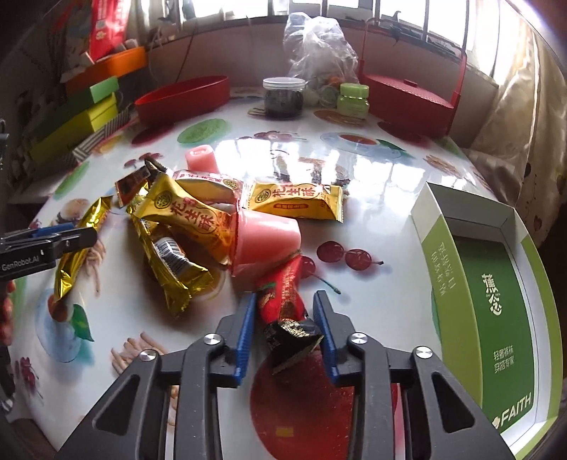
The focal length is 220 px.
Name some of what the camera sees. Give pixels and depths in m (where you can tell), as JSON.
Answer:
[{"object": "pink jelly cup", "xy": [269, 241], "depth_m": 0.124}, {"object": "peanut candy packets", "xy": [293, 201], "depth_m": 0.157}, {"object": "red sachet", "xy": [283, 293], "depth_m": 0.107}, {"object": "green box", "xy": [496, 283]}]

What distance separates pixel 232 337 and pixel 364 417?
58mm

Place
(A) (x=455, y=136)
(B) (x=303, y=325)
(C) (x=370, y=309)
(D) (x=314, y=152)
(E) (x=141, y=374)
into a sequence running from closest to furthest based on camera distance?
(E) (x=141, y=374) < (B) (x=303, y=325) < (C) (x=370, y=309) < (D) (x=314, y=152) < (A) (x=455, y=136)

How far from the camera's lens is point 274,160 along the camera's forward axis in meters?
0.225

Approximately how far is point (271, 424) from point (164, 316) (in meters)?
0.093

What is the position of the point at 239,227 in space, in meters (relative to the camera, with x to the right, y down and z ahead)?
(-0.022, -0.007, 0.111)

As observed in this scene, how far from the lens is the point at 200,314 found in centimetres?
12.4

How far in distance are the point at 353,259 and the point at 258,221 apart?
7.2 centimetres

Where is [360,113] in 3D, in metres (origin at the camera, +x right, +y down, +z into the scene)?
(0.130, -0.211, 0.301)

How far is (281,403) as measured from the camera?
0.092 meters

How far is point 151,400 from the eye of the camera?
1.80 inches

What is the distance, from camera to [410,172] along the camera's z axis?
0.220m

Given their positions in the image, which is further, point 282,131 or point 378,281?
point 282,131

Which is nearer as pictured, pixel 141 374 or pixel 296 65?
pixel 141 374

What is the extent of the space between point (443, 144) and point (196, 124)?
45.2 cm

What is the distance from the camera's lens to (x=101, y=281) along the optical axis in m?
0.134

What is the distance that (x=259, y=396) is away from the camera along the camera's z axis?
9.5 cm

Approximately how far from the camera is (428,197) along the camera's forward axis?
0.470 ft
